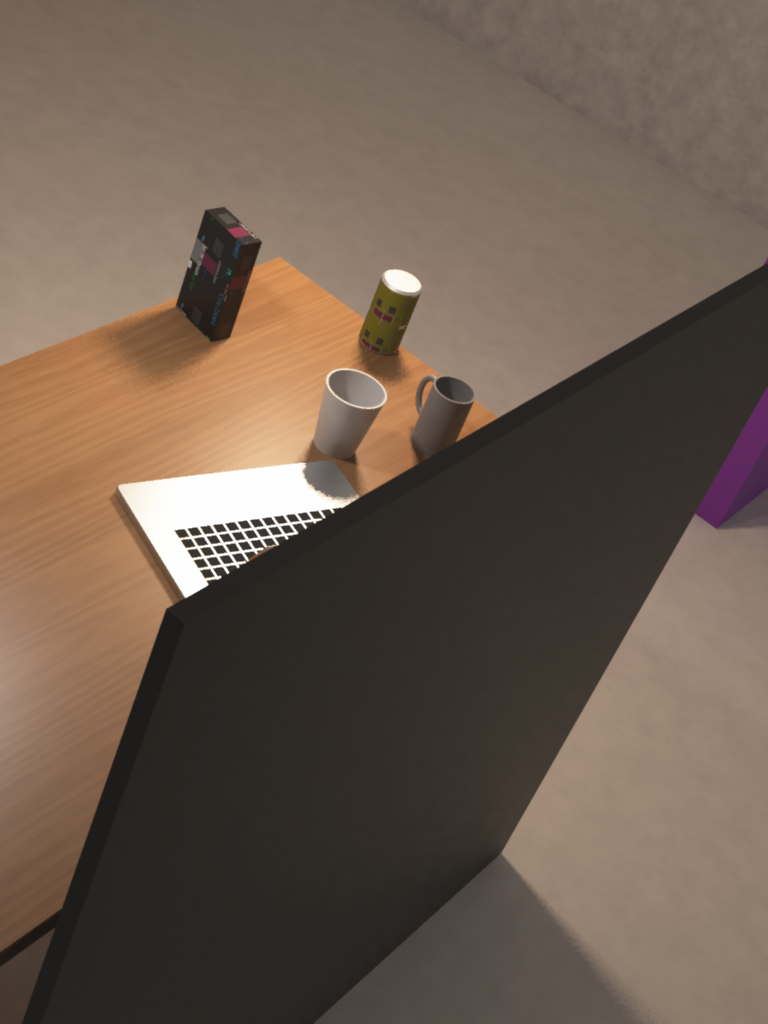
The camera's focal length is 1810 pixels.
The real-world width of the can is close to 6 cm.
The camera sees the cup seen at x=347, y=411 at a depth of 254 cm.
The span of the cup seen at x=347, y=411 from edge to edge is 8 cm.
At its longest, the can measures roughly 13 cm.
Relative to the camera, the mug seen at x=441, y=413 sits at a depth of 264 cm.
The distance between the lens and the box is 268 cm.
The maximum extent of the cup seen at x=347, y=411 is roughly 13 cm.
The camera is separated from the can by 280 cm.
